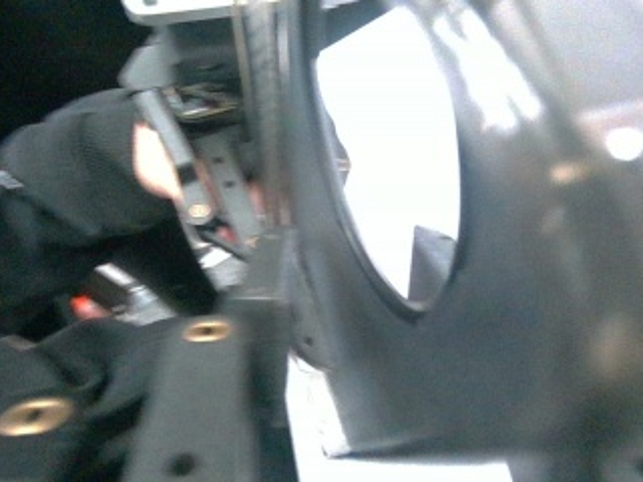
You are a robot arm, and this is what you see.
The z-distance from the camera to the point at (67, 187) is 23.2cm.
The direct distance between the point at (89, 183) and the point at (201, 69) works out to 12.2cm.
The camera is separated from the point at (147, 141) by 20.5cm.
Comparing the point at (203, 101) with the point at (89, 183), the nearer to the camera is the point at (203, 101).
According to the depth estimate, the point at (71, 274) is 28.5cm from the camera.
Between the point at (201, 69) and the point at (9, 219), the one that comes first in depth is the point at (201, 69).
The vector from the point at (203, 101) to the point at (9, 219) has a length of 18.4cm.
